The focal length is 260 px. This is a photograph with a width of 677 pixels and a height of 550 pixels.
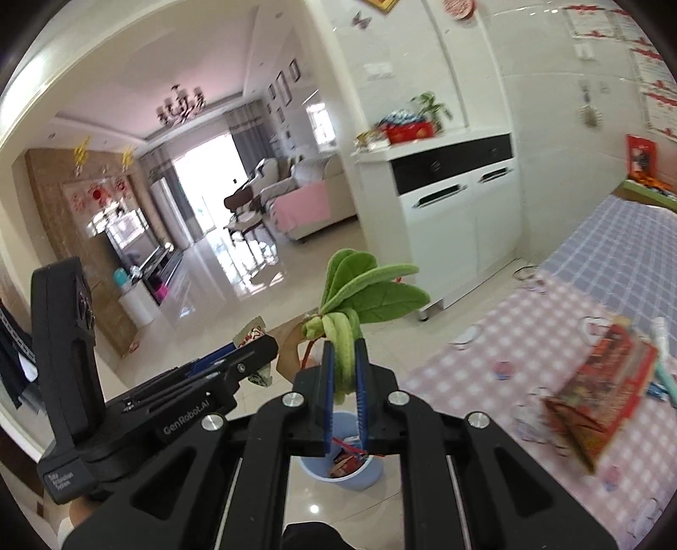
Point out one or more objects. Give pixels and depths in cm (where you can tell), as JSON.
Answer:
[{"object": "teal tube", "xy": [664, 372]}, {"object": "pink checkered cloth", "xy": [499, 351], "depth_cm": 25.7}, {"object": "green plush leafy toy", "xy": [372, 292], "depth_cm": 15.7}, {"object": "light blue trash bin", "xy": [355, 469]}, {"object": "red packet", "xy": [609, 380]}]

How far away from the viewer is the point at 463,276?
1293mm

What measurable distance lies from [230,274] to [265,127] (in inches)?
154.97

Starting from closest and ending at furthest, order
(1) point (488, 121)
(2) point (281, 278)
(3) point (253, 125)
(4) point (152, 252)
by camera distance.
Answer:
(1) point (488, 121) → (2) point (281, 278) → (4) point (152, 252) → (3) point (253, 125)

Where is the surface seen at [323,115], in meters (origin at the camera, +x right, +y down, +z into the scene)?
(-0.209, -1.953, 2.578)

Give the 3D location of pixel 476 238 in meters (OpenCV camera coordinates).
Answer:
(0.706, -0.231, 1.215)

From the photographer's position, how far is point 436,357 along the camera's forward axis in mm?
284

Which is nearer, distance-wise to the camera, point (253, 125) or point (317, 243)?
point (317, 243)

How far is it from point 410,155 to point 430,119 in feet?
1.549

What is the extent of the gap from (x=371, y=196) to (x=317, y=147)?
2.535m

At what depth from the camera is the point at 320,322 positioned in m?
0.139

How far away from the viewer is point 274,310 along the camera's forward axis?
185.6 centimetres

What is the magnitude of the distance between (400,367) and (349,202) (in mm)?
2056

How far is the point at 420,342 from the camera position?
3.944ft

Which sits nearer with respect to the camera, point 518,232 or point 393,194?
point 393,194

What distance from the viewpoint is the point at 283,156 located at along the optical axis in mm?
4770

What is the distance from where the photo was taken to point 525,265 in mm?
1382

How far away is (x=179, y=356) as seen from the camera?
5.641 feet
